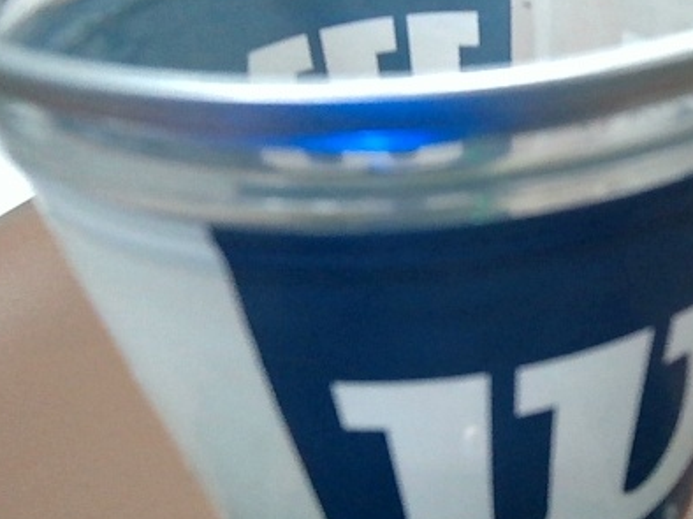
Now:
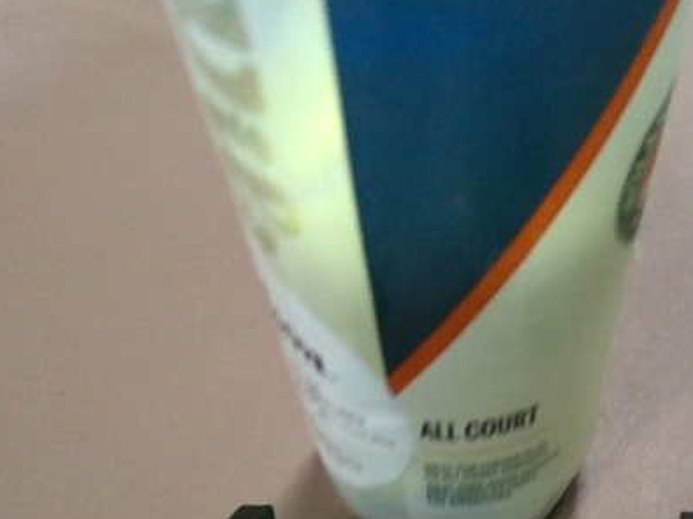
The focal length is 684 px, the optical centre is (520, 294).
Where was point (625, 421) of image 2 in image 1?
out of view
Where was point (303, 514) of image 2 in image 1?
out of view
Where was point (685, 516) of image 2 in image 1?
on the gripper
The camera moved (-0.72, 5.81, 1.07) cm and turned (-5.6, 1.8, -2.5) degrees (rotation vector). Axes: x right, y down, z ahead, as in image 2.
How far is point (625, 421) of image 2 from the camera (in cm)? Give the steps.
Match in image 1: out of view, so can't triangulate
Depth by eye: about 20.6 cm
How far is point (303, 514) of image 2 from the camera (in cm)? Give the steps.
Match in image 1: out of view, so can't triangulate
Depth by eye: about 18.2 cm
